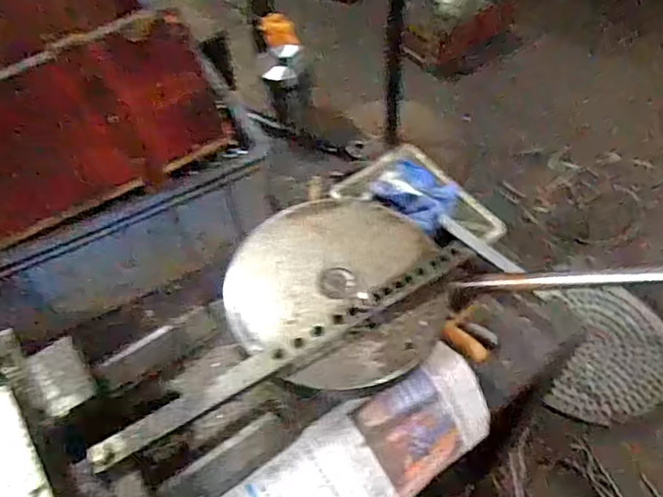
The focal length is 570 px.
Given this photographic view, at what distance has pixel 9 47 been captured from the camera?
66.2 cm

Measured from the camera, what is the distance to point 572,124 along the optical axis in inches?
79.51

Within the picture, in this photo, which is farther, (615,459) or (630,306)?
(630,306)

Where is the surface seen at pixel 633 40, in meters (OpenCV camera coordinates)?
(1.298, -0.895, 2.452)

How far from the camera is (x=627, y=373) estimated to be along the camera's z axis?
1.288 metres

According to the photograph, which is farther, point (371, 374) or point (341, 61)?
point (341, 61)

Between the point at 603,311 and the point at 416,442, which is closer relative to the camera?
the point at 416,442

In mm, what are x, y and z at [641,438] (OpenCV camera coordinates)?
(657, 404, 1213)

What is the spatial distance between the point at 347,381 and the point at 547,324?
3.385 ft

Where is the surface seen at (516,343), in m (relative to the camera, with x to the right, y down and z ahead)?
(0.430, 0.221, 1.325)

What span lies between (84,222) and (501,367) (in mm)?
1005

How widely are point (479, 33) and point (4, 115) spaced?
69.84 inches

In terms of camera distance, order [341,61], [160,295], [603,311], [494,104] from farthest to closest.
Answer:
[341,61]
[494,104]
[603,311]
[160,295]

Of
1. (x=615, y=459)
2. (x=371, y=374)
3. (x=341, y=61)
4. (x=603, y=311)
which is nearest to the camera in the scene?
(x=371, y=374)

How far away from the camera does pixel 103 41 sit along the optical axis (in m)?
0.475

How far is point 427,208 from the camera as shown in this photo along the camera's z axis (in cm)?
62.9

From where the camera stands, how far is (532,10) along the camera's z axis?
2.502 m

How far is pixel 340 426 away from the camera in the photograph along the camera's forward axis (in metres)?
0.520

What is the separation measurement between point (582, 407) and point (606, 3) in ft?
6.384

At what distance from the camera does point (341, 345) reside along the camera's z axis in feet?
1.502

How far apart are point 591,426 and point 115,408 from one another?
1095 mm

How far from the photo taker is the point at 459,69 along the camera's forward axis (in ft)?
6.583

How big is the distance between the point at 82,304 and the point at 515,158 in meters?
1.615
